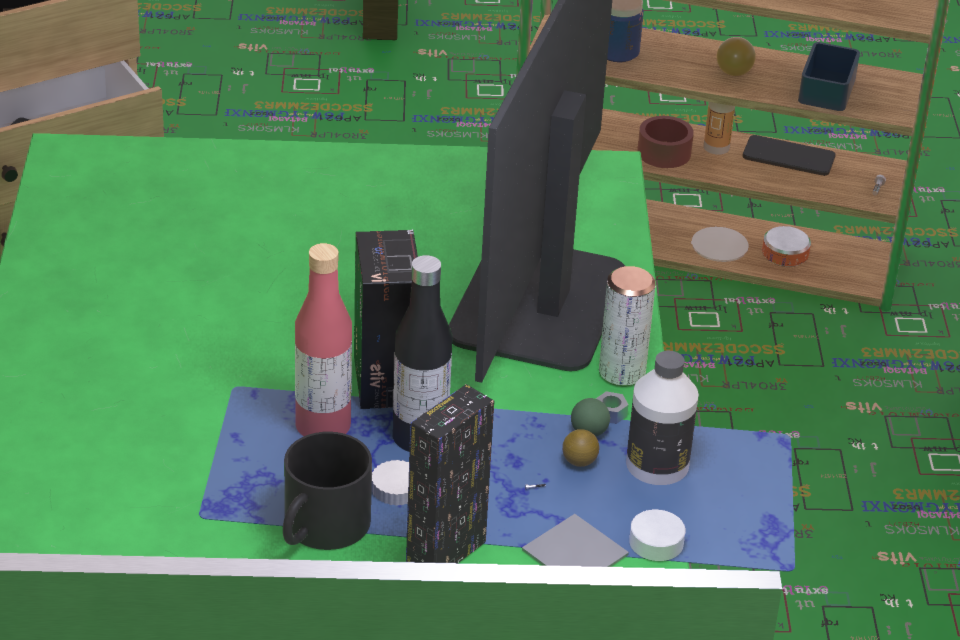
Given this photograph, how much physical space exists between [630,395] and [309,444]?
400 millimetres

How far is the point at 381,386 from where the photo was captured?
255.0cm

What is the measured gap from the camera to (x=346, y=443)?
2.409 m

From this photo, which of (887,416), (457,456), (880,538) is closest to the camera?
(457,456)

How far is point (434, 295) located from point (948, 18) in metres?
2.832

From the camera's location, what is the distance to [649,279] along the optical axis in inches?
100.62

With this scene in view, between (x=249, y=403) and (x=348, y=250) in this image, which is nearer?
(x=249, y=403)

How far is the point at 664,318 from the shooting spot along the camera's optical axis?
4.095m

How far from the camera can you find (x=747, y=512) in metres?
2.461

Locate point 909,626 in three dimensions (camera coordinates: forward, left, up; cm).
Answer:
(351.9, -64.6, -46.1)

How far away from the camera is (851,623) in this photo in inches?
138.52

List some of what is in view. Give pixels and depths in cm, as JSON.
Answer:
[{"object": "box", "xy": [380, 309], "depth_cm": 248.5}, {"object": "monitor", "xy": [542, 205], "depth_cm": 260.6}]

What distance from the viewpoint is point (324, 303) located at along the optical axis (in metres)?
2.424

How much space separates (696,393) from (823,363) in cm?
160.5

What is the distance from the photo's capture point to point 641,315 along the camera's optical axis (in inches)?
100.68

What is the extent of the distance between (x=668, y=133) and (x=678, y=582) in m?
2.355

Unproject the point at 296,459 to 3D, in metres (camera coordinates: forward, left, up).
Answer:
(2.405, 0.189, -0.143)

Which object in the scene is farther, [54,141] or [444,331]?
[54,141]
